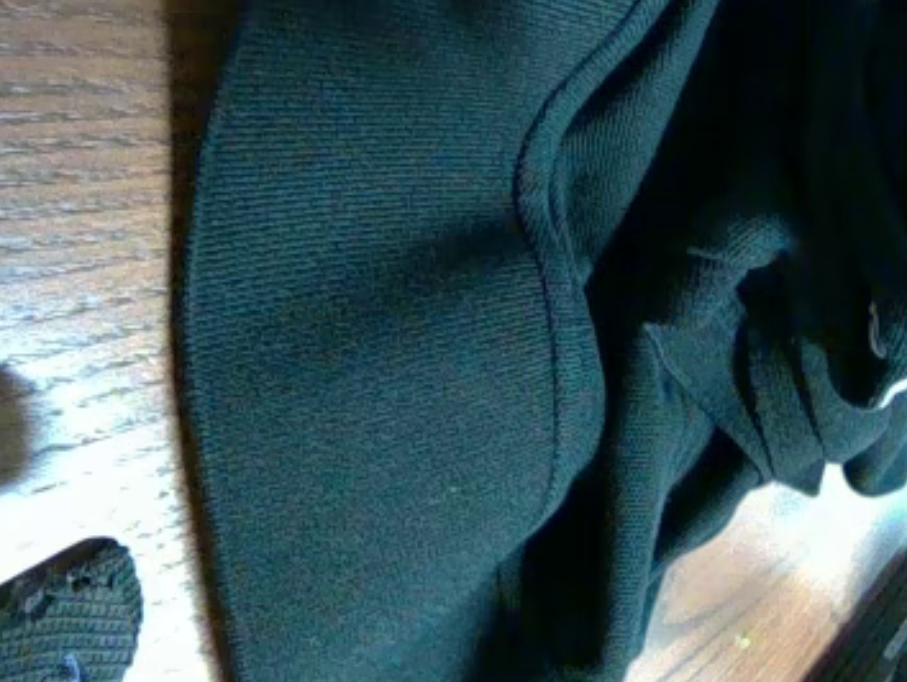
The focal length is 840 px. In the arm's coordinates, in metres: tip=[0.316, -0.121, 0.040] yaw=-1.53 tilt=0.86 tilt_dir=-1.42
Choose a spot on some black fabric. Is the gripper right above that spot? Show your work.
Black fabric: pixel (549, 262)
Where the gripper would land: (293, 442)
Gap right in the picture ≈ 0.049 m
Gap up in the picture ≈ 0.017 m
Picture right, in the arm's axes = (cos(yaw), sin(yaw)) = (cos(-1.53), sin(-1.53)) = (0.041, -0.999)
Picture up, in the arm's axes = (-sin(yaw), cos(yaw)) = (0.999, 0.041)
Move = gap right · picture right + gap up · picture up = 0.049 · (0.041, -0.999) + 0.017 · (0.999, 0.041) = (0.019, -0.048) m
Goal = tip + move = (0.316, -0.121) + (0.019, -0.048) = (0.335, -0.169) m
Length of the move = √(0.019² + (-0.048)²) = 0.052 m
Lined up (within 0.02 m)? 0.052 ≥ 0.02, so no
